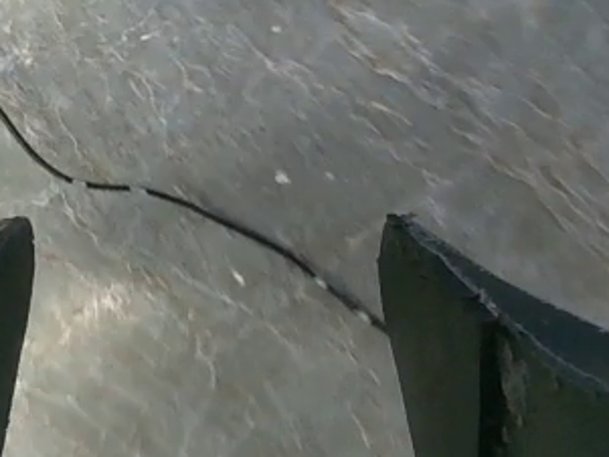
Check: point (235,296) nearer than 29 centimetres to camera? yes
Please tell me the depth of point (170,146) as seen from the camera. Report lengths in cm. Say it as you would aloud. eighteen centimetres
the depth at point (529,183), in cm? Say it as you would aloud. nineteen centimetres
